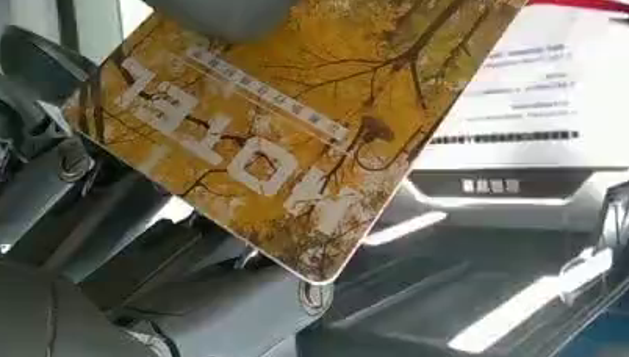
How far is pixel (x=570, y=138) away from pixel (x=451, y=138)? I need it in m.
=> 1.24m.
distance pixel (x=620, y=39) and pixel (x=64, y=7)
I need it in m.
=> 5.23m.
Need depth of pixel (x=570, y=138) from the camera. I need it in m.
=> 6.83m.
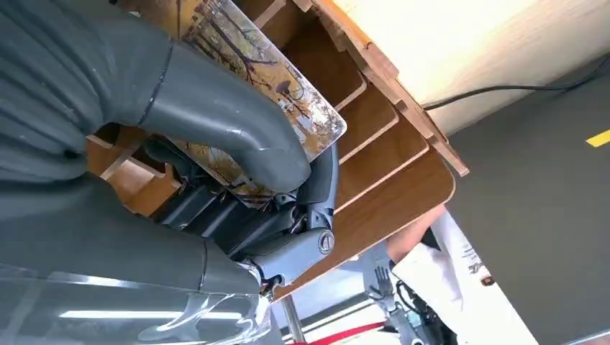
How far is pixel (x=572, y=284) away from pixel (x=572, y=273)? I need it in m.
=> 0.01m.
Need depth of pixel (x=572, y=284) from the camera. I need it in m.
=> 0.25m.
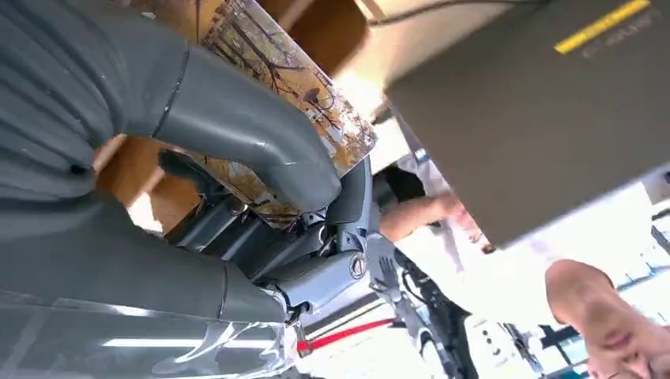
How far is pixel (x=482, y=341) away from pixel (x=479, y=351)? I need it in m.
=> 0.05m.
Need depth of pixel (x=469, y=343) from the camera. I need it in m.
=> 1.75m.
